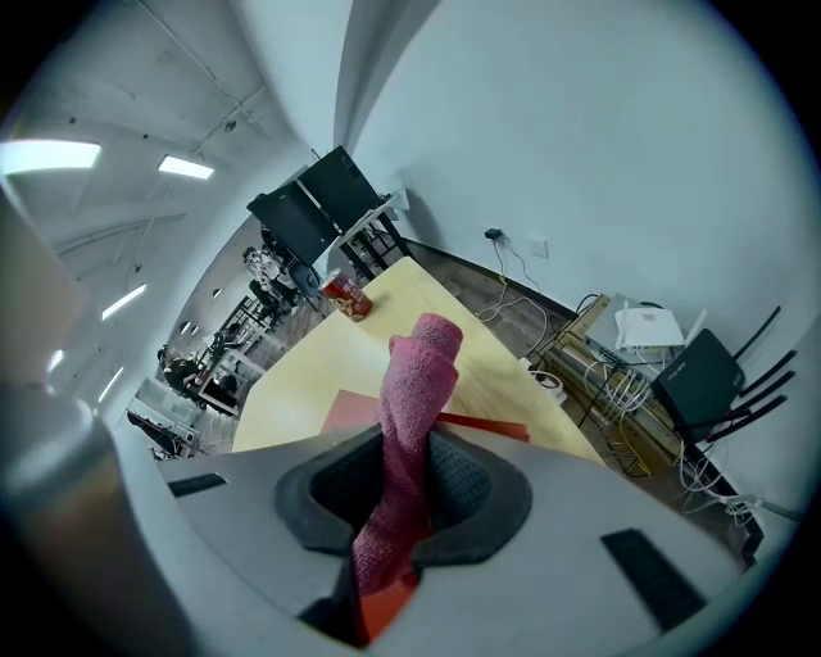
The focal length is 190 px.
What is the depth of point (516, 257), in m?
0.883
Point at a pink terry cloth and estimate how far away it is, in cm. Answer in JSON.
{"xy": [420, 377], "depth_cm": 9.2}
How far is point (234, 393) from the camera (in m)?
2.673
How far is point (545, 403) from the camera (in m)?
0.113
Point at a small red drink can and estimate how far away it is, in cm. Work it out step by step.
Position in the image: (340, 288)
Opposite edges: (327, 276), (366, 313)
Size in pixels = √((366 - 327)² + (313 - 276)²) = 54 px
True size ≈ 8.9 cm
Distance from the camera = focal length × true size / size in pixels = 190 × 8.9 / 54 = 31.3 cm
